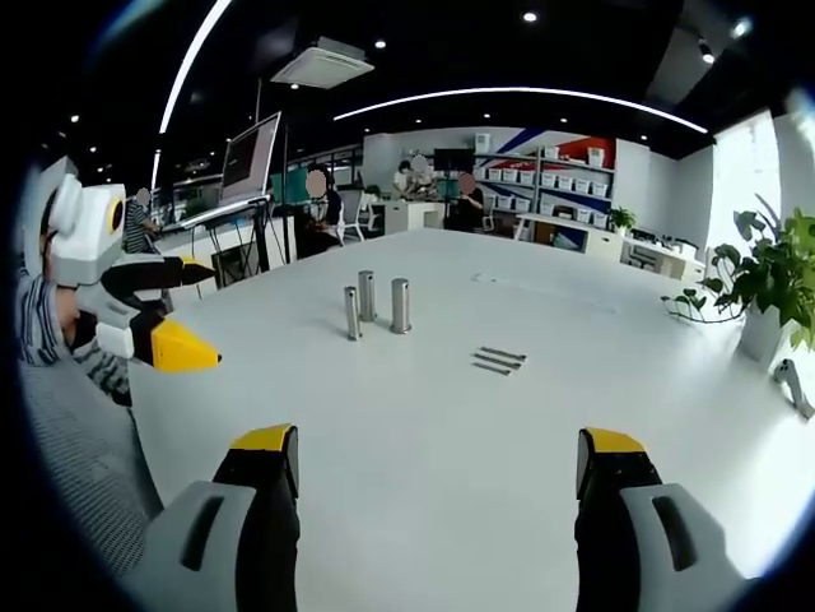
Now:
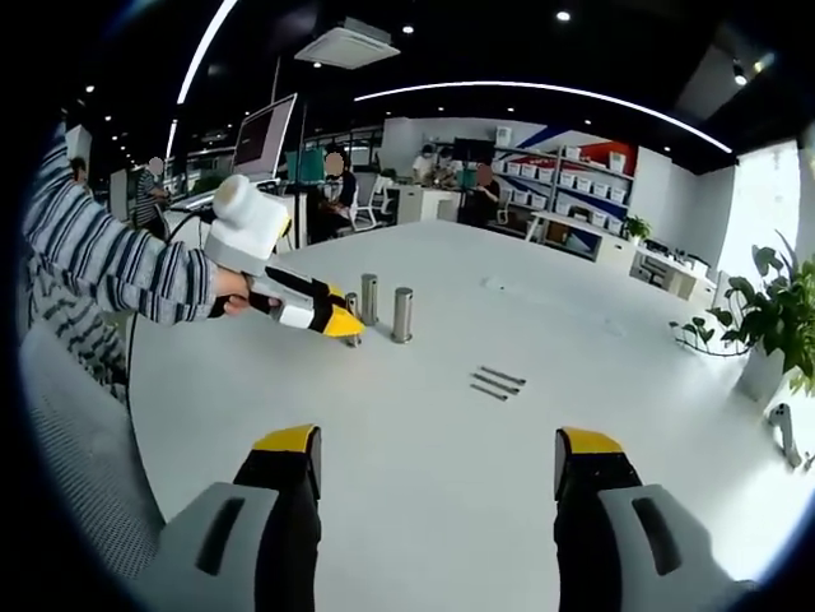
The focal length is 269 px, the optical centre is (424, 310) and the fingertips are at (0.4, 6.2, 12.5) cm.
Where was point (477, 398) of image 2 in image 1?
[479, 375]
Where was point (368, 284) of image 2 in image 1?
[365, 280]
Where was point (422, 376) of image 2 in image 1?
[424, 360]
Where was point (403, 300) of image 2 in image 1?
[399, 290]
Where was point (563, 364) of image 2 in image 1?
[561, 341]
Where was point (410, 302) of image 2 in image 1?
[407, 293]
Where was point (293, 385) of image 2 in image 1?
[298, 380]
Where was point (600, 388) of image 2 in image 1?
[600, 360]
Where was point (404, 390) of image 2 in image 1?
[407, 373]
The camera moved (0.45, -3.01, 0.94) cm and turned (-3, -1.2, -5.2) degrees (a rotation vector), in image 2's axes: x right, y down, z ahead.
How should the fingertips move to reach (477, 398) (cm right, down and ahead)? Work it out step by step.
Match in image 1: (479, 375)
Lens distortion: too large to triangulate
Depth by eye ≈ 24.9 cm
Right of the camera ≈ 5.1 cm
Down from the camera ≈ 8.5 cm
From the fingertips = (right, down, depth) − fingertips = (5.1, 8.5, 24.9) − (0.4, 6.2, 12.5) = (4.7, 2.3, 12.4) cm
Would closing now pinch that exact spot? no
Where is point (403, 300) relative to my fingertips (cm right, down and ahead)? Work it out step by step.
Match in image 1: (399, 290)
Lens distortion: small
Without the rotation = (399, 290) rotated by (3, 1.2, 5.2) degrees = (407, 274)
Disparity in y = 274 − 300 = -26 px
Pixels from centre = 274 − 310 = -36 px
Depth = (focal length × move down − pixels from centre × move ahead) / disparity = (269 × (-3.01) − (-36) × 0.94) / (-26) = (-809.69 − (-33.84)) / (-26) = -775.85 / (-26) = 29.8 cm
Right of the camera = (x − centre x) × depth / focal length = (403 − 424) × 29.8 / 269 = -2.3 cm
Down from the camera = (y − centre y) × depth / focal length = (300 − 310) × 29.8 / 269 = -1.1 cm
From the fingertips = (right, down, depth) − fingertips = (-2.3, -1.1, 29.8) − (0.4, 6.2, 12.5) = (-2.7, -7.3, 17.3) cm
Would closing now pinch that exact spot? no
